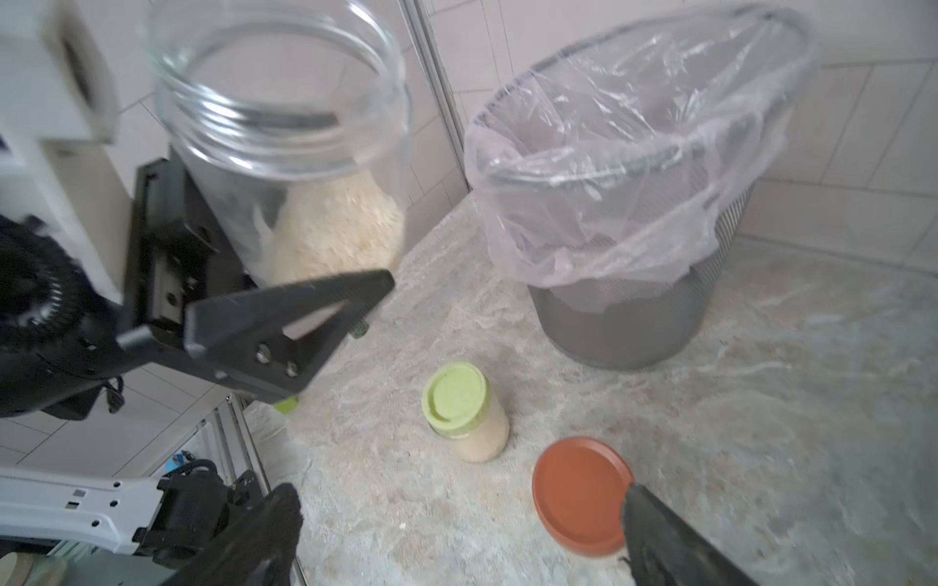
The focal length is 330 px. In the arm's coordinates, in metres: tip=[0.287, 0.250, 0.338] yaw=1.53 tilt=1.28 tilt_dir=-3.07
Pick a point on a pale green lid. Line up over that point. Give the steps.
Pale green lid: at (457, 391)
Spot straight below the gripper: below the picture
Offset right in the picture ≈ -0.076 m
Offset up in the picture ≈ 0.178 m
Picture right, in the arm's axes = (cos(yaw), sin(yaw)) = (cos(1.53), sin(1.53)) = (0.041, 0.999)
Picture up, in the arm's axes = (-sin(yaw), cos(yaw)) = (-0.999, 0.041)
Move = offset right × picture right + offset up × picture up = -0.076 × (0.041, 0.999) + 0.178 × (-0.999, 0.041) = (-0.181, -0.069) m
New position = tip + move = (0.287, 0.250) + (-0.181, -0.069) = (0.106, 0.181) m
Length of the move = √((-0.181)² + (-0.069)²) = 0.194 m
Lined up before the move (within 0.02 m)? 0.194 ≥ 0.02, so no
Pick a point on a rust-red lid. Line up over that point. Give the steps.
Rust-red lid: at (584, 477)
Spot straight below the gripper: below the picture
Offset right in the picture ≈ 0.038 m
Offset up in the picture ≈ 0.074 m
Picture right, in the arm's axes = (cos(yaw), sin(yaw)) = (cos(1.53), sin(1.53)) = (0.041, 0.999)
Picture up, in the arm's axes = (-sin(yaw), cos(yaw)) = (-0.999, 0.041)
Move = offset right × picture right + offset up × picture up = 0.038 × (0.041, 0.999) + 0.074 × (-0.999, 0.041) = (-0.072, 0.041) m
New position = tip + move = (0.287, 0.250) + (-0.072, 0.041) = (0.215, 0.291) m
Length of the move = √((-0.072)² + 0.041²) = 0.083 m
Lined up before the move (within 0.02 m)? 0.083 ≥ 0.02, so no
